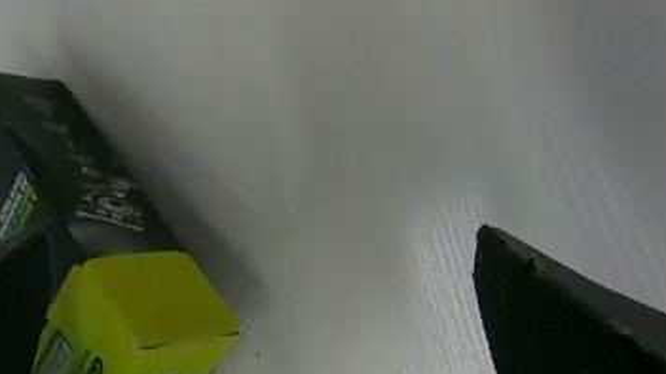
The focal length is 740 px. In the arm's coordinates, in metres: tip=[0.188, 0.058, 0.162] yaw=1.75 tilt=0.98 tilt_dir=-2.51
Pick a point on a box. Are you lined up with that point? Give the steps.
Box: pixel (71, 253)
Spot straight below the gripper: (484, 184)
Error right in the image ≈ -0.134 m
Error up in the image ≈ -0.025 m
Image right, in the arm's axes = (cos(yaw), sin(yaw)) = (cos(1.75), sin(1.75)) = (-0.178, 0.984)
Image up, in the arm's axes = (-sin(yaw), cos(yaw)) = (-0.984, -0.178)
Move = error right · image right + error up · image up = -0.134 · (-0.178, 0.984) + (-0.025) · (-0.984, -0.178) = (0.048, -0.127) m
Goal = tip + move = (0.188, 0.058) + (0.048, -0.127) = (0.236, -0.069) m
Distance to move = √(0.048² + (-0.127)²) = 0.136 m
Lined up (within 0.02 m)? 0.136 ≥ 0.02, so no
